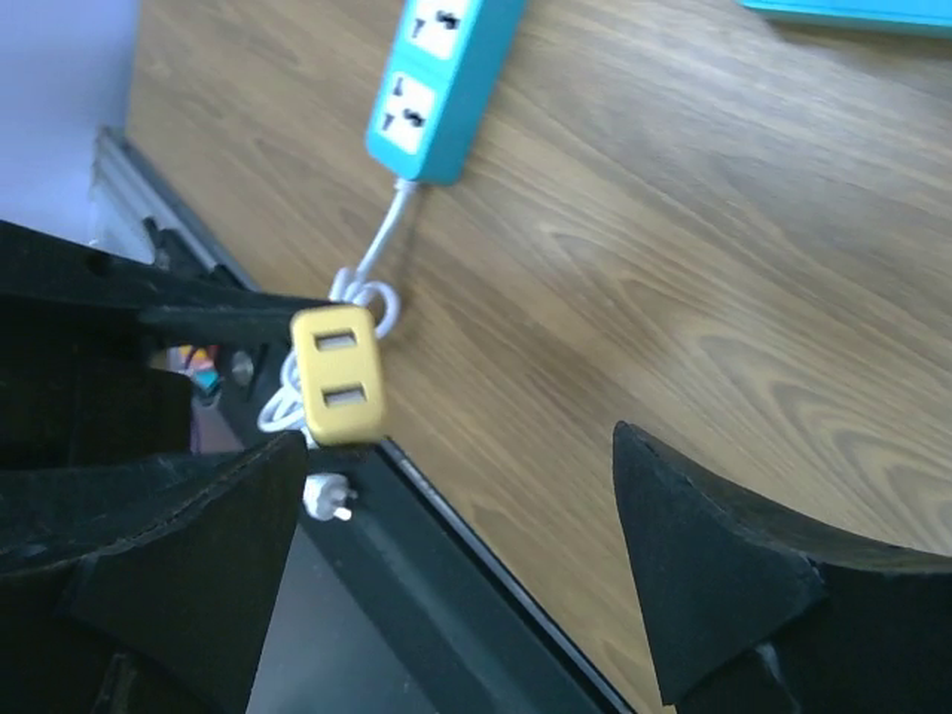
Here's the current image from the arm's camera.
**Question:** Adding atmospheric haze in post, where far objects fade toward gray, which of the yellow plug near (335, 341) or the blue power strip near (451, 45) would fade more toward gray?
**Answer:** the blue power strip

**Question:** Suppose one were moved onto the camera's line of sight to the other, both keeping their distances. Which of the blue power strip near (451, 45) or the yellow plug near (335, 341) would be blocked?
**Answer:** the blue power strip

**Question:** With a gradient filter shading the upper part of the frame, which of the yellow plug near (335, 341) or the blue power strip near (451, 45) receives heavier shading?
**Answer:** the blue power strip

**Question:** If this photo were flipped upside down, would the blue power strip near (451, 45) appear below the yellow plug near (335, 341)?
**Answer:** yes

